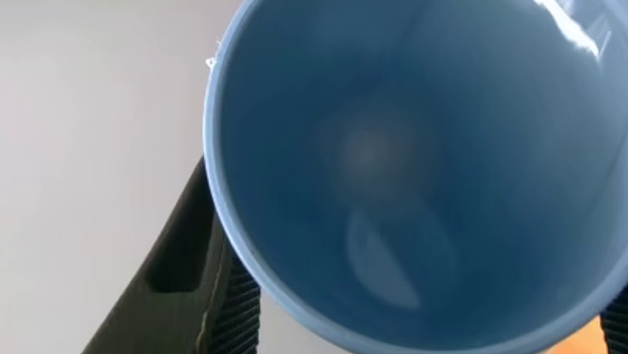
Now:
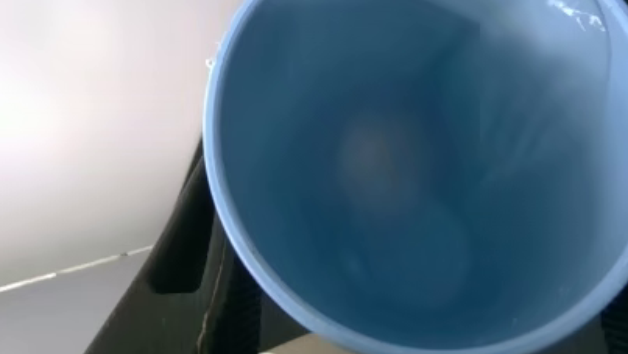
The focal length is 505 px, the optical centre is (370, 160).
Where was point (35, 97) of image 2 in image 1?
out of view
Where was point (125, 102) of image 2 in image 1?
out of view
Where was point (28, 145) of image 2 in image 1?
out of view
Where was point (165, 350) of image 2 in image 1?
on the gripper
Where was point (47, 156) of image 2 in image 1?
out of view
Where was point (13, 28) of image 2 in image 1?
out of view
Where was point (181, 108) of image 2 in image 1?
out of view
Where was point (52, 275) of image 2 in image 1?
out of view
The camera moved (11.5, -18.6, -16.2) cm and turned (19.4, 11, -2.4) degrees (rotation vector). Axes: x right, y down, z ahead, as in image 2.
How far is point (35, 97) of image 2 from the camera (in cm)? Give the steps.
Same point in image 1: out of view, so can't triangulate
Depth ≈ 40.6 cm
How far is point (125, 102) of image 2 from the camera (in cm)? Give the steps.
Same point in image 1: out of view, so can't triangulate
Depth ≈ 46.0 cm
